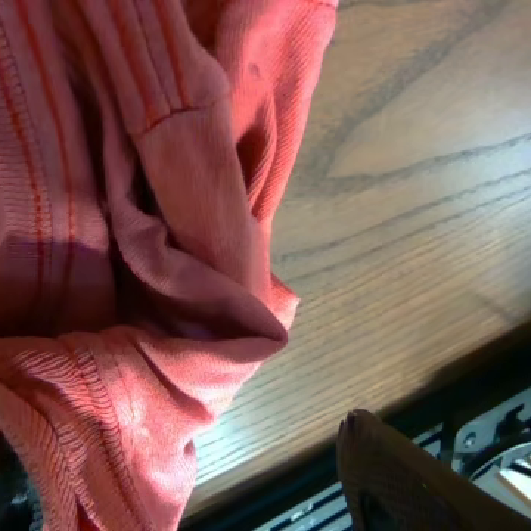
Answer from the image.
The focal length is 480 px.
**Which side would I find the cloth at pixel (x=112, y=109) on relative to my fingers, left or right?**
Relative to my fingers, the cloth at pixel (x=112, y=109) is on my left.

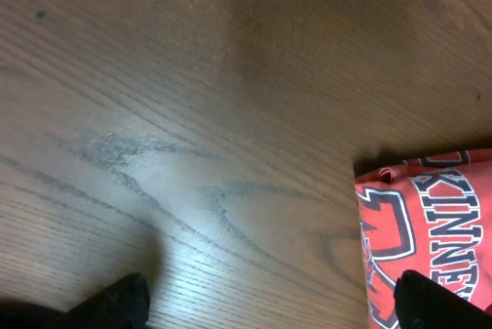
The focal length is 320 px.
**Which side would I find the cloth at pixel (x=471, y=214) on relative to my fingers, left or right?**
Relative to my fingers, the cloth at pixel (x=471, y=214) is on my right.

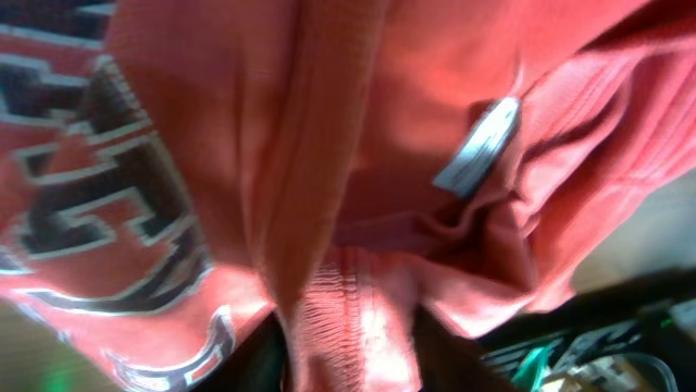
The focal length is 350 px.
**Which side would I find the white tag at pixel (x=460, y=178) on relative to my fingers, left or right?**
Relative to my fingers, the white tag at pixel (x=460, y=178) is on my right.

